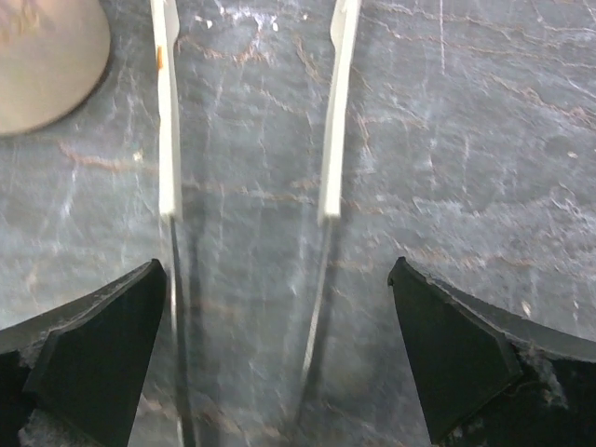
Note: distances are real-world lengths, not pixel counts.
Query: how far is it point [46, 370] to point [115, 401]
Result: approx. 3.7 cm
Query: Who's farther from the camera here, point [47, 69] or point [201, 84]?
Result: point [201, 84]
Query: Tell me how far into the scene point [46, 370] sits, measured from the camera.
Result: approx. 7.3 cm
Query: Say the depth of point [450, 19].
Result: approx. 20.0 cm
